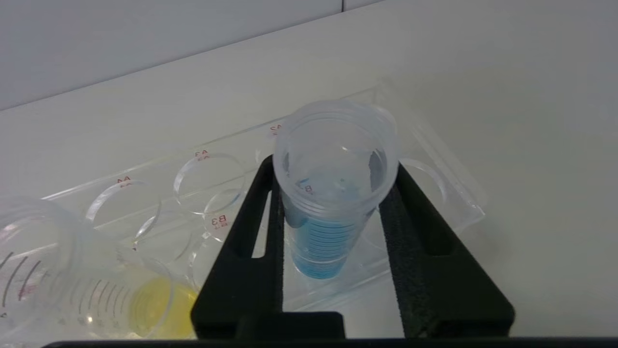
I want to know how far the point at x=495, y=229 is from the camera. No need to be exact.
Answer: 20 centimeters
Depth-wise, the point at x=562, y=245 or the point at x=45, y=166: which comes first?
Answer: the point at x=562, y=245
Where along the depth axis is the point at x=142, y=194, counting from the camera? No need to be exact.
Answer: 22 centimeters
I want to know how far the point at x=61, y=202 is from the camera. No need to be exact.
Answer: 22 centimeters
